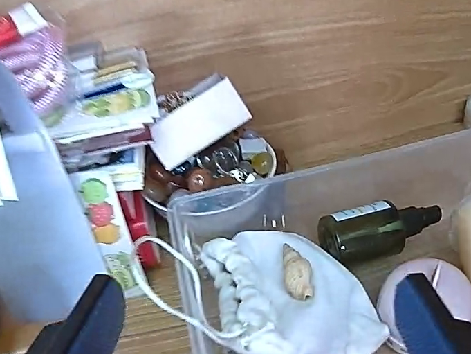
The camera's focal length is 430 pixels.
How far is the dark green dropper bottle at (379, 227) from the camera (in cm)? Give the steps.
Real size: about 3.9 cm
Endpoints: (372, 203), (388, 256)
Size in pixels = sqrt((388 - 372)^2 + (256 - 203)^2) = 55 px
Distance = focal length * real size / size in pixels = 430 * 3.9 / 55 = 30.5 cm
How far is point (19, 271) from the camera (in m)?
0.248
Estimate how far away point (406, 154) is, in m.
0.294
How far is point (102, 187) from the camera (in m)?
0.246
